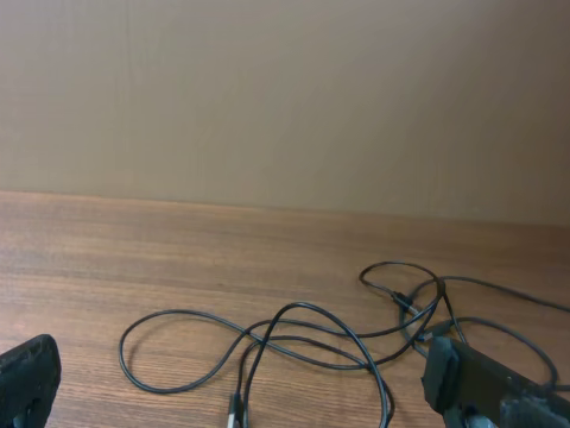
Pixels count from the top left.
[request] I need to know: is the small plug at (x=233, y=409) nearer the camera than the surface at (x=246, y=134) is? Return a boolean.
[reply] true
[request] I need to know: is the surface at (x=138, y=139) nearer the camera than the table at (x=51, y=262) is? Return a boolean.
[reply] false
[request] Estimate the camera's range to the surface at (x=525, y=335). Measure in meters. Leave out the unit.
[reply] 0.404
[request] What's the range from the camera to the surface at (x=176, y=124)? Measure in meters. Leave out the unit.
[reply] 0.573
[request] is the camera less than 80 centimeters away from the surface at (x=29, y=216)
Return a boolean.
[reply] true
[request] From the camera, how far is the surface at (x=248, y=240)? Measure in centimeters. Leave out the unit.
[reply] 52.7
